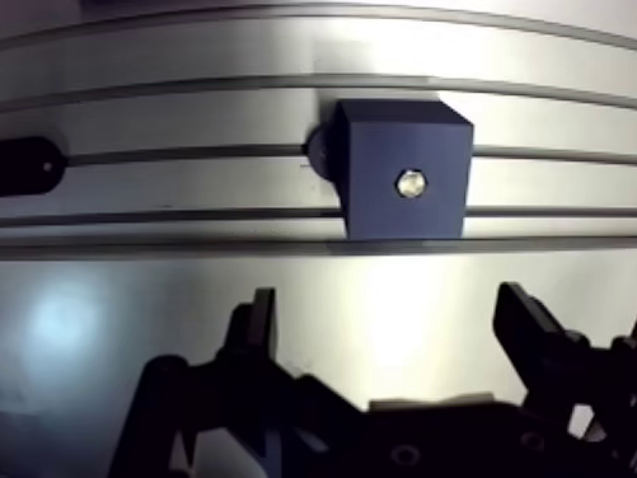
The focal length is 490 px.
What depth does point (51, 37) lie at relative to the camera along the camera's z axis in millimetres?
296

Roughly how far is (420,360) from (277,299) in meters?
0.146

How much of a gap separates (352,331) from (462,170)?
183 millimetres

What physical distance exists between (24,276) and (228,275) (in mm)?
185

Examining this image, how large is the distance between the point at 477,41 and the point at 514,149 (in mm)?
92

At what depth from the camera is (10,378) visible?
0.425m

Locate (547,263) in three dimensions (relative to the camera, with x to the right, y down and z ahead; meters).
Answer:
(0.198, 0.021, 0.388)

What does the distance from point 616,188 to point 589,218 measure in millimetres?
37

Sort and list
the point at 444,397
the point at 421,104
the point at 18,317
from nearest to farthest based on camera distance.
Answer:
the point at 421,104, the point at 18,317, the point at 444,397

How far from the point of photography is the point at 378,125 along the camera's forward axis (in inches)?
10.62

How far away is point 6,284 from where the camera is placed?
0.373m

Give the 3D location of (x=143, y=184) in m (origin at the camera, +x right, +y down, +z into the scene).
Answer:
(-0.132, -0.041, 0.352)

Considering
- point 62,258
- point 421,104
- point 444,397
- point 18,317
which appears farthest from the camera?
point 444,397

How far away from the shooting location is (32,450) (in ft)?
1.580

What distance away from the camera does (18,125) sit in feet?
1.054

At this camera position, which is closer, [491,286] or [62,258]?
[62,258]

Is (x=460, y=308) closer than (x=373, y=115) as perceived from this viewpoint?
No

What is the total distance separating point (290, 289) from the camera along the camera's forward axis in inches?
15.22

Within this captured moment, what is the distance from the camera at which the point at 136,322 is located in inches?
15.59

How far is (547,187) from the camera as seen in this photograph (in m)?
0.368

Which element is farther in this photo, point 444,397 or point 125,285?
point 444,397

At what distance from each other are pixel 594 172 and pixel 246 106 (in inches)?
11.33

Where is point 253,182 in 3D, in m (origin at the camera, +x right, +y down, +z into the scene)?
(-0.048, -0.042, 0.356)
